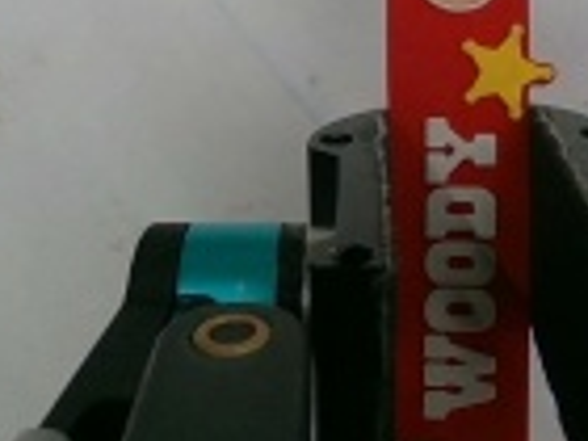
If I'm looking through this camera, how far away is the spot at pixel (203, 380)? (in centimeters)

6.5cm

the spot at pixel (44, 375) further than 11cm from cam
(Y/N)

Y

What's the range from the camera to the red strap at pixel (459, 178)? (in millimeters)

92mm

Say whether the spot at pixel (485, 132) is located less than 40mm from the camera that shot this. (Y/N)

N

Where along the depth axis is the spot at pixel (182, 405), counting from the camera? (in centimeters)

6.3cm

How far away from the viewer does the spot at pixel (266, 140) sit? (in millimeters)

148mm

